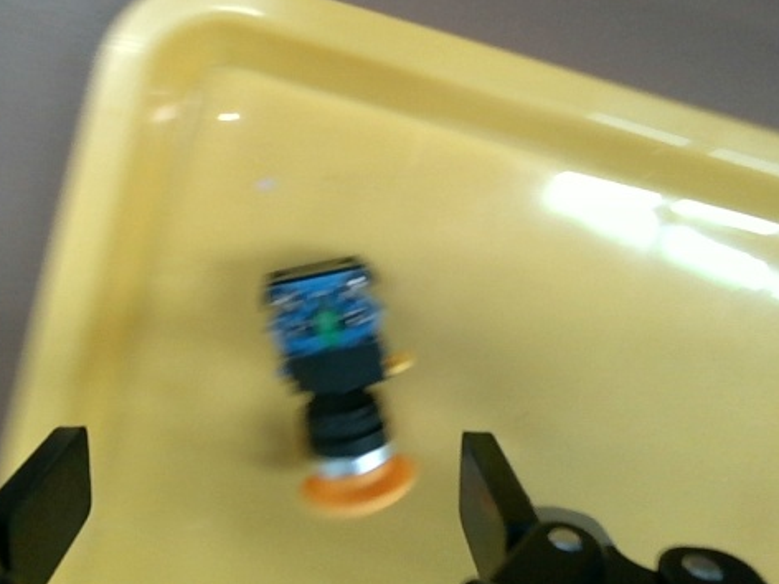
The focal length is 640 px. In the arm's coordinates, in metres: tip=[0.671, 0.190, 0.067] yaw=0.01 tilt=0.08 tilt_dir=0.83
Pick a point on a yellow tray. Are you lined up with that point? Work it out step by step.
Yellow tray: at (609, 261)
Spot straight below the gripper: (280, 367)
Gap right in the image ≈ 0.123 m
Gap up in the image ≈ 0.037 m
Image right, in the arm's axes = (cos(yaw), sin(yaw)) = (cos(0.01), sin(0.01)) = (1.000, 0.010)
Image up, in the arm's axes = (-sin(yaw), cos(yaw)) = (-0.010, 1.000)
Move = gap right × image right + gap up × image up = 0.123 × (1.000, 0.010) + 0.037 × (-0.010, 1.000) = (0.123, 0.038) m
New position = tip + move = (0.671, 0.190) + (0.123, 0.038) = (0.794, 0.228) m
Length of the move = √(0.123² + 0.038²) = 0.129 m
Lined up (within 0.02 m)? 0.129 ≥ 0.02, so no
